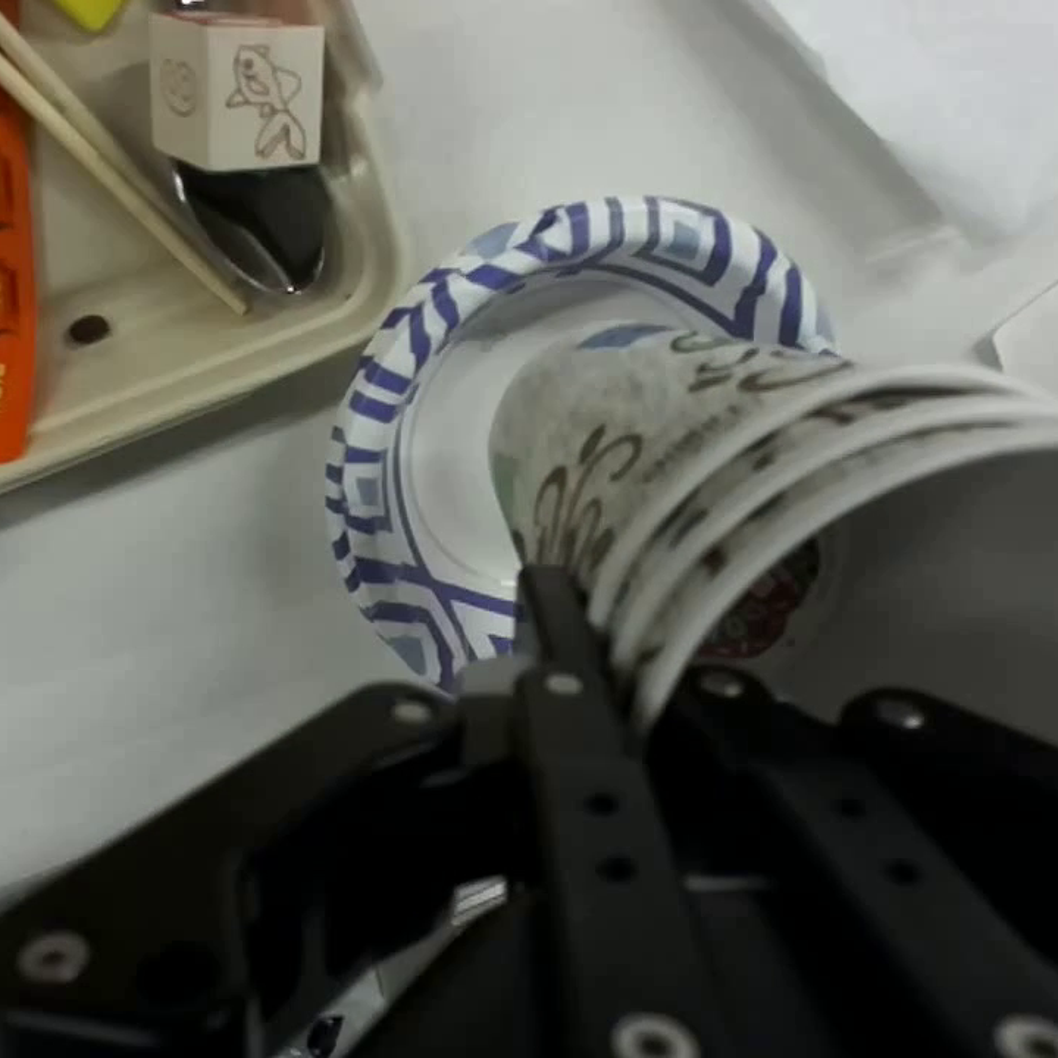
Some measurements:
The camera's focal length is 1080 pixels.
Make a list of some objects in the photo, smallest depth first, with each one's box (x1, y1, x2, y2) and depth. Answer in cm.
1. white box: [148, 12, 325, 172]; 23.7 cm
2. black spoon: [173, 162, 331, 294]; 26.5 cm
3. blue patterned paper plate: [325, 197, 832, 688]; 32.6 cm

